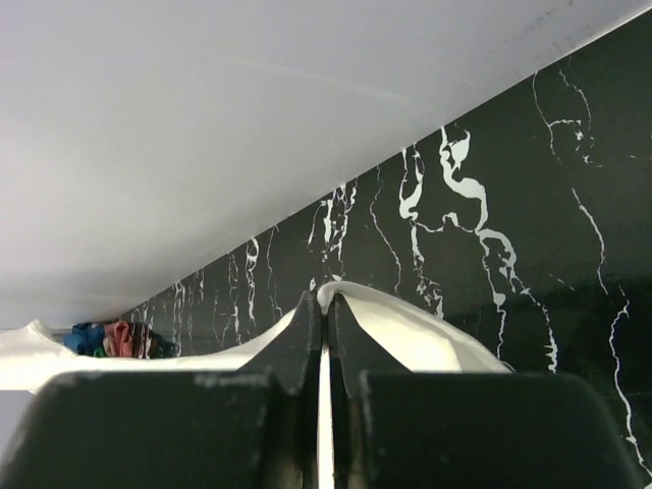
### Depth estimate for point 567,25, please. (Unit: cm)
approx. 19.3 cm

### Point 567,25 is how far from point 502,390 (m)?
approx. 0.225 m

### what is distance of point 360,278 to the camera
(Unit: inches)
approx. 12.0 in

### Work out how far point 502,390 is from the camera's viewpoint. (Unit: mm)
approx. 33 mm

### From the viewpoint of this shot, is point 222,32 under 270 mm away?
yes

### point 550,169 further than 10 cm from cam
yes

